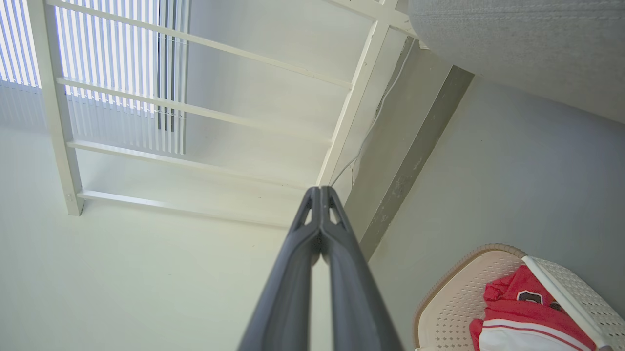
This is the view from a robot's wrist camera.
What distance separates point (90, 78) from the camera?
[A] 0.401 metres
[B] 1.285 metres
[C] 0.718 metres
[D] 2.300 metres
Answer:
C
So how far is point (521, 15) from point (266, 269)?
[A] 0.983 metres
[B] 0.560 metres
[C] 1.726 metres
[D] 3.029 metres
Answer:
A
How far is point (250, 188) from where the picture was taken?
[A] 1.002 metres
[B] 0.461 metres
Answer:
A
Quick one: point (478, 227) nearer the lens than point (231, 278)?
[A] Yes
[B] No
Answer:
A
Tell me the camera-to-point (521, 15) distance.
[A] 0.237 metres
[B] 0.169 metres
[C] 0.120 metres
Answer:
B
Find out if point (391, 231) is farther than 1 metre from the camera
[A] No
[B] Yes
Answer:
A
